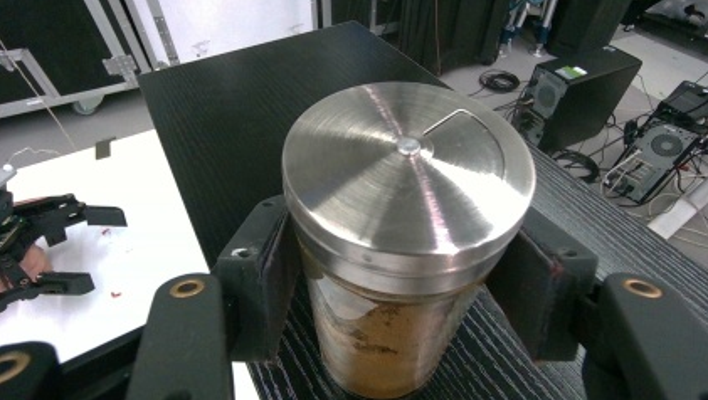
Estimate, in the real 3D scene, the distance from the point at (251, 57) to the brushed steel lid seen at (407, 170). I need it in cm. No need to be exact.
Answer:
28 cm
depth from camera for the brushed steel lid seen at (407, 170)
I need it in cm. No need to be exact.
Answer:
6 cm
Can you measure the point at (382, 57) to the point at (527, 296)? I need it in cm. No need to be exact.
Answer:
27 cm
How far is the point at (697, 249) from where the picture was taken? I need it in cm. No need to be exact.
Answer:
126 cm
